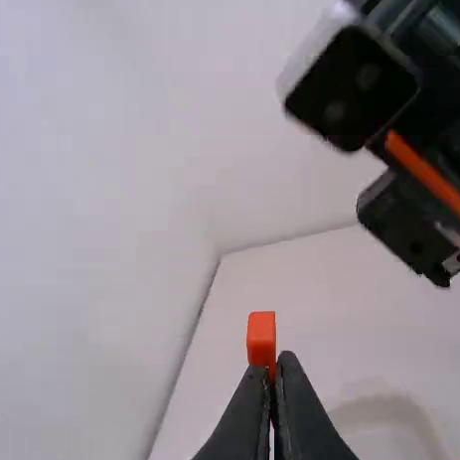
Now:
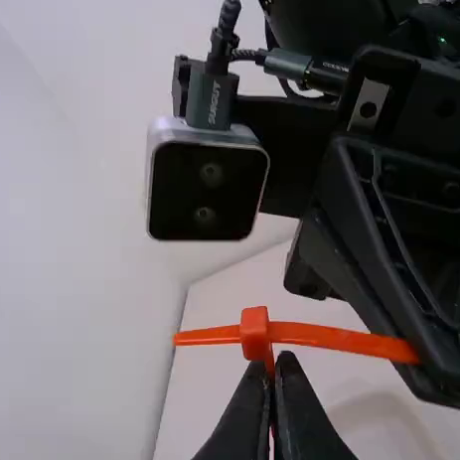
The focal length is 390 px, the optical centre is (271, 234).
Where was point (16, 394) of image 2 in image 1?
[62, 319]
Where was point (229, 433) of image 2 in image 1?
on the gripper
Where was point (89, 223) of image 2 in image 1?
[145, 175]
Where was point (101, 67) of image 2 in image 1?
[185, 27]
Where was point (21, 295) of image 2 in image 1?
[78, 230]
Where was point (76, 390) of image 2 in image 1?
[111, 328]
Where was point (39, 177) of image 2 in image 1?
[109, 123]
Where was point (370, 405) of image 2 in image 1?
[383, 405]
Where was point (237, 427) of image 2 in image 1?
on the gripper
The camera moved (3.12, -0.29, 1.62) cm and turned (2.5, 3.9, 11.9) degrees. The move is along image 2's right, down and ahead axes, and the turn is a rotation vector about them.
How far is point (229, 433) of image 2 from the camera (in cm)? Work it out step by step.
In image 1: it moves with the camera, so can't triangulate
Depth ≈ 6.0 cm
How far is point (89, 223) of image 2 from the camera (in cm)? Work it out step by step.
In image 1: (145, 175)
Lens distortion: small
Without the rotation = (145, 175) rotated by (-2.5, -3.9, -11.9) degrees = (108, 221)
Shift in x = 108 - 89 = 19 px
Pixels from centre = 108 - 271 = -163 px
Depth = (focal length * move right - pixels from centre * move ahead) / shift = (390 * 3.12 - (-163) * 1.62) / 19 = (1216.8 - (-264.06)) / 19 = 1480.86 / 19 = 77.9 cm
